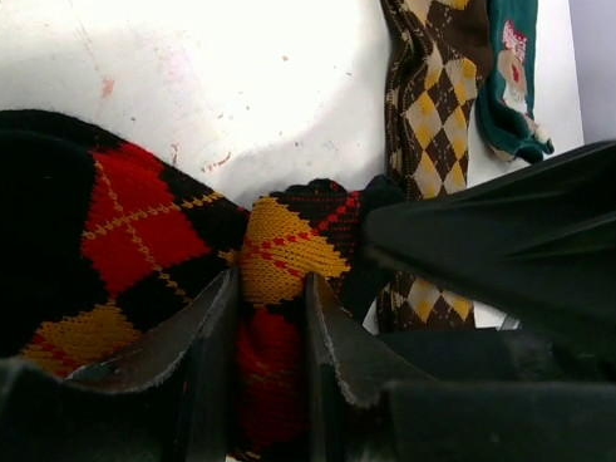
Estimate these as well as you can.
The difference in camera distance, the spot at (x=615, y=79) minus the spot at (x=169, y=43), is 39.1 cm.
